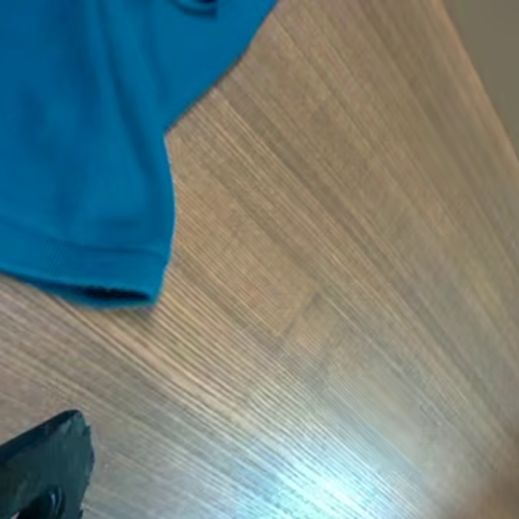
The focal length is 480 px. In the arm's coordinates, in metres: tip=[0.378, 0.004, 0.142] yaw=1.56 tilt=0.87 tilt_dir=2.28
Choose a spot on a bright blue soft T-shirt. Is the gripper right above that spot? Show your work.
Bright blue soft T-shirt: at (22, 95)
Spot straight below the gripper: (88, 360)
Error right in the image ≈ -0.033 m
Error up in the image ≈ 0.107 m
Image right, in the arm's axes = (cos(yaw), sin(yaw)) = (cos(1.56), sin(1.56)) = (0.011, 1.000)
Image up, in the arm's axes = (-sin(yaw), cos(yaw)) = (-1.000, 0.011)
Move = error right × image right + error up × image up = -0.033 × (0.011, 1.000) + 0.107 × (-1.000, 0.011) = (-0.107, -0.032) m
Goal = tip + move = (0.378, 0.004) + (-0.107, -0.032) = (0.271, -0.028) m
Length of the move = √((-0.107)² + (-0.032)²) = 0.112 m
Lined up (within 0.02 m)? 0.112 ≥ 0.02, so no
